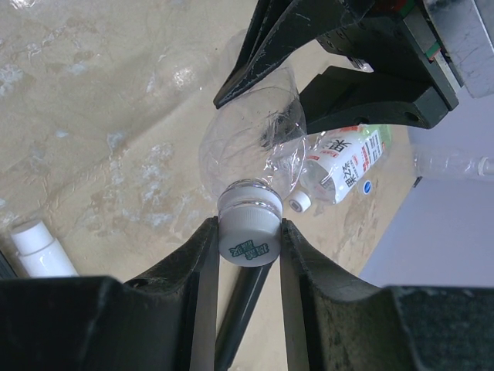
[request] Is the bottle at (343, 154) more than 60 cm distant from the gripper fingertips along a straight line?
[reply] nope
[request] For a robot that picked up the white cap at (299, 201), which way would it carry it to reach the white tube at (43, 258), left or right in the frame?
[reply] left
[request] If the robot picked up the white tube at (43, 258) and carried it over to the white cap at (299, 201), would it move up or down in the image?
[reply] up
[request] With respect to the camera, is the bottle at (343, 154) moved farther or closer when it's brought to the white tube at (43, 258)?
[reply] closer
[request] Tell me whether the white cap at (299, 201) has to head closer to the camera or farther from the camera to reach the white tube at (43, 258).
[reply] closer
